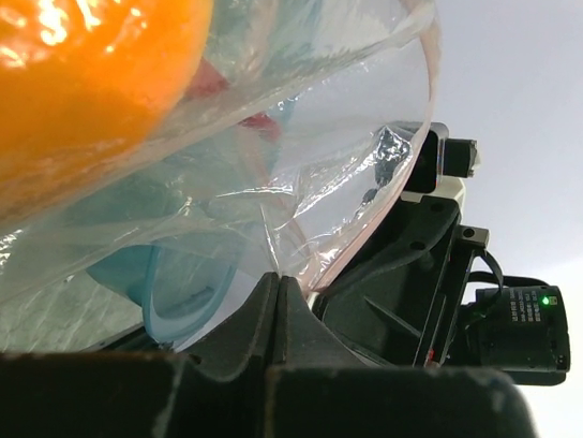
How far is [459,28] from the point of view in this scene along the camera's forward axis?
75.3 centimetres

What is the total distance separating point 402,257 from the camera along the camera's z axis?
200mm

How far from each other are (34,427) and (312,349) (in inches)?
2.26

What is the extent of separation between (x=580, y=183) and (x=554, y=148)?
0.246 ft

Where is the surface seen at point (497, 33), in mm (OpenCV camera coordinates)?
(368, -330, 747)

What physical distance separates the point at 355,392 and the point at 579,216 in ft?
2.809

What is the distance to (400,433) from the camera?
0.029 metres

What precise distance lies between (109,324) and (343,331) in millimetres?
300

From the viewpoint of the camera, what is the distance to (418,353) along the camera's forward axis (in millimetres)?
205

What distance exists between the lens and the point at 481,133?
747 mm

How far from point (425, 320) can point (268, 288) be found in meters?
0.116

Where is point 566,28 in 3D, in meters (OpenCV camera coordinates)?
(0.484, -0.335, 0.734)

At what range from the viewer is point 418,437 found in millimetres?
29

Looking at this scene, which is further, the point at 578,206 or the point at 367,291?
the point at 578,206

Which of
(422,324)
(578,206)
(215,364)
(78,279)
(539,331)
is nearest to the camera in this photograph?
(215,364)

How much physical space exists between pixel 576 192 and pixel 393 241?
0.669 metres

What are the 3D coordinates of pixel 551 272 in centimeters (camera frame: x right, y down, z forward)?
(46.3, 9.4, 73.0)

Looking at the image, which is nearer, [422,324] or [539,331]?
[422,324]

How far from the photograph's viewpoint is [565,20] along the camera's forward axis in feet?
2.411

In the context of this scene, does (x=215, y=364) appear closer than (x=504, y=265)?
Yes

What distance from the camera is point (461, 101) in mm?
751

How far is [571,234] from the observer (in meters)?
0.725

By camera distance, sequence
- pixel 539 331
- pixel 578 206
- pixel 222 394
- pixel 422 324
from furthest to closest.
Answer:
pixel 578 206, pixel 539 331, pixel 422 324, pixel 222 394
